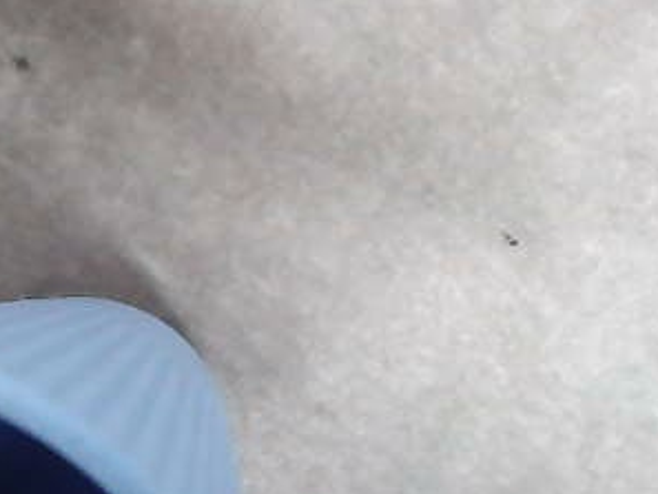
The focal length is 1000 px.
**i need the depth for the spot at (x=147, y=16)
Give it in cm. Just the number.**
20.4

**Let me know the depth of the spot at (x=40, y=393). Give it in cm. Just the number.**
7.7

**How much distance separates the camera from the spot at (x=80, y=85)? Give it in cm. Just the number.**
20.3

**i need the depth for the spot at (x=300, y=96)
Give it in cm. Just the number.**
20.5

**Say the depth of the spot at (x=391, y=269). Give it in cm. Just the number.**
20.6

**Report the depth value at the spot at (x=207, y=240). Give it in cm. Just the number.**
20.4

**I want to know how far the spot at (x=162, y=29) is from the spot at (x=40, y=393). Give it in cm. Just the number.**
13.8

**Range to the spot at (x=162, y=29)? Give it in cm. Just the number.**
20.4

